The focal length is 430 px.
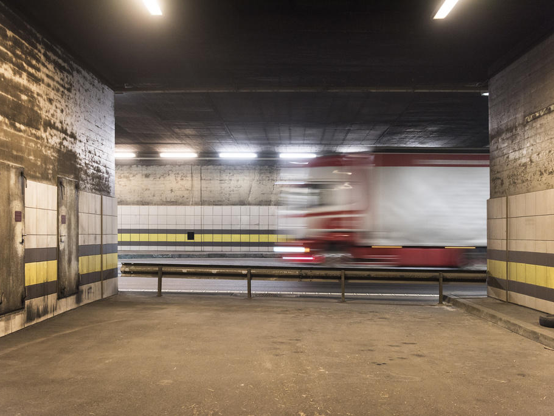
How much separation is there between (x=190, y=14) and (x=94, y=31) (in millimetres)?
2018

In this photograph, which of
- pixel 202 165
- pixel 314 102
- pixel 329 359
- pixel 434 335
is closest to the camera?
pixel 329 359

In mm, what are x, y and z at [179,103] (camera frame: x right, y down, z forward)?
(-2821, -3014, 12490)

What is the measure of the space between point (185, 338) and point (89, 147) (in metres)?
5.42

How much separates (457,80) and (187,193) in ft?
54.2

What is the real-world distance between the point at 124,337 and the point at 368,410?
414cm

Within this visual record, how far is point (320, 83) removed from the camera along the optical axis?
10878mm

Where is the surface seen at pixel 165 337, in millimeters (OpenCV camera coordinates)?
(-1691, 1958, 6543)

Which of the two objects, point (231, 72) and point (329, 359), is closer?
point (329, 359)

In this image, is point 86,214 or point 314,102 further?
point 314,102

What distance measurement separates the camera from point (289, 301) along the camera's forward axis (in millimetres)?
9949

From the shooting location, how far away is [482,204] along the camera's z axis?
1315cm

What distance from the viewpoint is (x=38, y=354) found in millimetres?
5686

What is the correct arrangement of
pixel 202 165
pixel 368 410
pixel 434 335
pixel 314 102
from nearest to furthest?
pixel 368 410 < pixel 434 335 < pixel 314 102 < pixel 202 165

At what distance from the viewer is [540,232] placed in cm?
806

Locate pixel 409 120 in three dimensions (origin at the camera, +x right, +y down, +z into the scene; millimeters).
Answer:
(4387, -2899, 14338)

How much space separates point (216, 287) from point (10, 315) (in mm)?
6419

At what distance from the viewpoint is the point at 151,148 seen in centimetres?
1988

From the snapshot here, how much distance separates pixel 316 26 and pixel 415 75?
3751 mm

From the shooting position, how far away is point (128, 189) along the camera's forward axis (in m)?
24.5

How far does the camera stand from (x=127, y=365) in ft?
17.0

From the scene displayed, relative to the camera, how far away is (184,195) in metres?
24.2

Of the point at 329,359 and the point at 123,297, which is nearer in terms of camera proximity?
the point at 329,359
